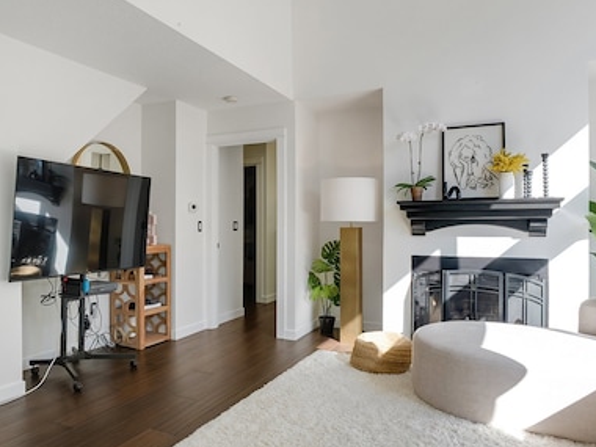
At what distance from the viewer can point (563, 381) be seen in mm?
2509

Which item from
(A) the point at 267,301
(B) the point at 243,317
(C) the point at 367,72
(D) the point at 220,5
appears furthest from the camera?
(A) the point at 267,301

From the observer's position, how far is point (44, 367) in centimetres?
329

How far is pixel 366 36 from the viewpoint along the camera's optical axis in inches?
169

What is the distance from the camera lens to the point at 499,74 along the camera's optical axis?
3906 mm

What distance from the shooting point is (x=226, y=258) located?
5.28 m

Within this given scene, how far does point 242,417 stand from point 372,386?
3.29ft

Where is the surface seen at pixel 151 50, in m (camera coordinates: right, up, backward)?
(-1.05, 1.22, -3.07)

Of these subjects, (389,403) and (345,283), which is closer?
(389,403)

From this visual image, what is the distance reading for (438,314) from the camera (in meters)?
4.08

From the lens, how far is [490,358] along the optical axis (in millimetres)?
2679

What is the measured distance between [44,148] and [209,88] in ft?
5.20

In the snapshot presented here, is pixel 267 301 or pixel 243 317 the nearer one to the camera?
pixel 243 317

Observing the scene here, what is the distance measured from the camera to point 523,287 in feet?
12.6

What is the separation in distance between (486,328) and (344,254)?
4.78 ft

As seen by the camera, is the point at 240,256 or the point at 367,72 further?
the point at 240,256

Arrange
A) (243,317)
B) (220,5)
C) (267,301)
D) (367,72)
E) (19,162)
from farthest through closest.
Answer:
(267,301)
(243,317)
(367,72)
(220,5)
(19,162)

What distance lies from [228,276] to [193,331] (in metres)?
0.91

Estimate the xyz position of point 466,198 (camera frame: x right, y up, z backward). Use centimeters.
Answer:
(134, 21, -392)

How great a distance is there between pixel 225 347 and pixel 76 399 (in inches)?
59.9

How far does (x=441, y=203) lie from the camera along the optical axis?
388 centimetres

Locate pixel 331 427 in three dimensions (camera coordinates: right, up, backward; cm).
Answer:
(17, -111, -255)

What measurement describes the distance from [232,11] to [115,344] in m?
3.13
